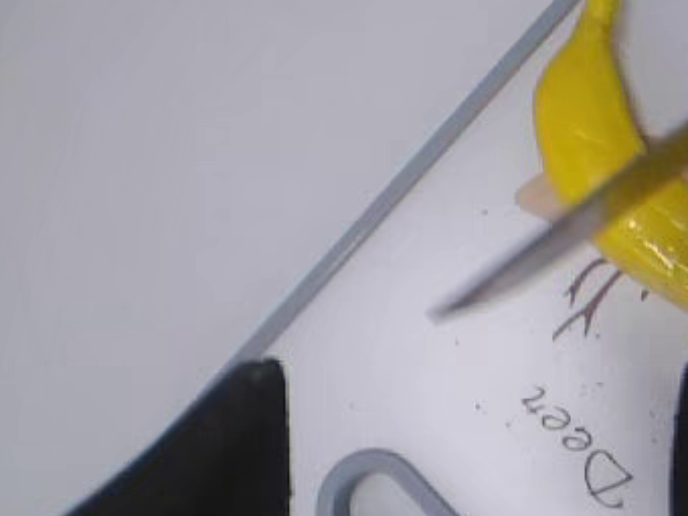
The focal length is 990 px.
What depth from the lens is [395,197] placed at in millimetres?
364

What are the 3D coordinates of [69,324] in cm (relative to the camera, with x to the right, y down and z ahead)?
(-10.6, 2.5, 41.1)

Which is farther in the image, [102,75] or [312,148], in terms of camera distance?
[102,75]

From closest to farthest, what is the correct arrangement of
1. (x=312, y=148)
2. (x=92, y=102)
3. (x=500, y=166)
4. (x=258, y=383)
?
(x=258, y=383) < (x=500, y=166) < (x=312, y=148) < (x=92, y=102)

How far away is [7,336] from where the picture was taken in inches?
16.55

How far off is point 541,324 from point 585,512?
6.2 cm

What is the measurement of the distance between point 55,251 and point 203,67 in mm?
95

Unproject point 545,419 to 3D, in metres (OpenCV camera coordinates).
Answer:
(0.068, 0.055, 0.335)

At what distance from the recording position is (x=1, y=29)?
446 millimetres

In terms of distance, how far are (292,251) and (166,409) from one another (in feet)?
0.246

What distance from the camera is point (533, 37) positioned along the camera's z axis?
1.166 feet

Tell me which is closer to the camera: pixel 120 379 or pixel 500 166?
pixel 500 166

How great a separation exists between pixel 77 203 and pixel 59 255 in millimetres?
22

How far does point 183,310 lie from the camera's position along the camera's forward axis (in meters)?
0.394

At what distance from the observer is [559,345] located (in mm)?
337

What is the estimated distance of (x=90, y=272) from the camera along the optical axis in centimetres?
41.2

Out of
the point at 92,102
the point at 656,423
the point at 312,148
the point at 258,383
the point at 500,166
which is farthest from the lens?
the point at 92,102

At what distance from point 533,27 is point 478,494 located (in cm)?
16.7

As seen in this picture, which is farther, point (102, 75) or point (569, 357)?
point (102, 75)

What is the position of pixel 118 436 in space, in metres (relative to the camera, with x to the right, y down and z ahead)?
(-0.084, 0.066, 0.396)

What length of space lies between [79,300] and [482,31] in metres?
0.190

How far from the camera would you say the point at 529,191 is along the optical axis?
348 mm

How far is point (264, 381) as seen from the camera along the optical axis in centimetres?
11.4
